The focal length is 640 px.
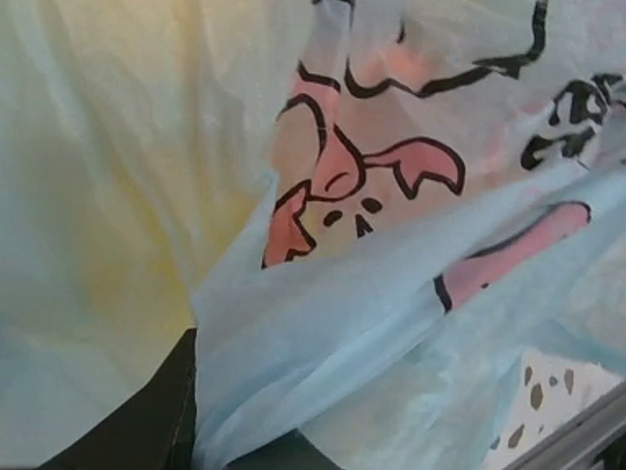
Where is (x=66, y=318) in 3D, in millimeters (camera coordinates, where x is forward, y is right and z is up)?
(205, -82, -28)

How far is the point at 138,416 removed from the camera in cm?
8.7

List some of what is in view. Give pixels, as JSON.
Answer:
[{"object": "film", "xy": [254, 362]}]

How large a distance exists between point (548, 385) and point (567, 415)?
0.132ft

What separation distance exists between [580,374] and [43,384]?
0.385 m

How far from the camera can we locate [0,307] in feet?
0.654

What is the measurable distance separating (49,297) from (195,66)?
9.1cm

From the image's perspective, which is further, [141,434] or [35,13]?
[35,13]

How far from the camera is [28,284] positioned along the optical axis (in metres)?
0.197

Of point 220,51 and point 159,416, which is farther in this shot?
point 220,51

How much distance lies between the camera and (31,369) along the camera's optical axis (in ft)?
0.687

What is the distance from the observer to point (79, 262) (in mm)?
196

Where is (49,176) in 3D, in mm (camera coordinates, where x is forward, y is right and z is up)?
(180, -77, 17)

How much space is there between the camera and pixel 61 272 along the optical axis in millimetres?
197

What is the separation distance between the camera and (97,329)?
0.207m

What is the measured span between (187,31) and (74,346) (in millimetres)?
112

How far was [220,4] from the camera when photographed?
0.174 metres
